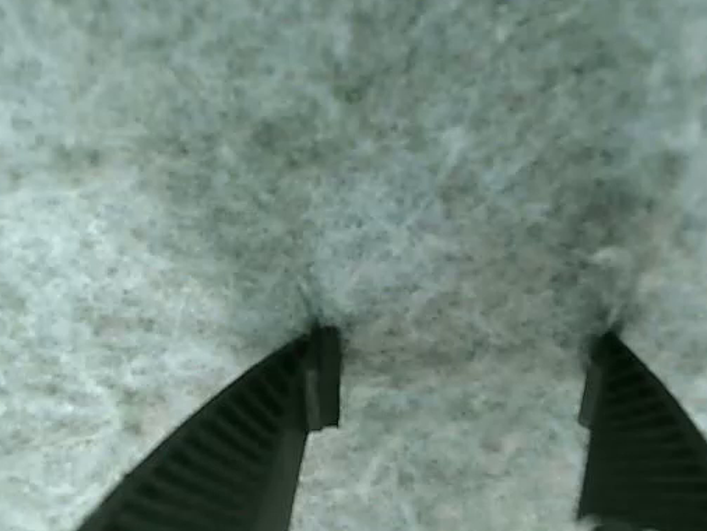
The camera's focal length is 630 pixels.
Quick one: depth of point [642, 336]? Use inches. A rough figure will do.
The depth is 5in.
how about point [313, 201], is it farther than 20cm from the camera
No
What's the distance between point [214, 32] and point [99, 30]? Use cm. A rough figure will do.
Around 2cm, point to point.
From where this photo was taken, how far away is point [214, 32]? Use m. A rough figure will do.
That's 0.10m.
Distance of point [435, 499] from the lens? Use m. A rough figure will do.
0.17m from the camera.
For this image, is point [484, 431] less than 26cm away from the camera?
Yes
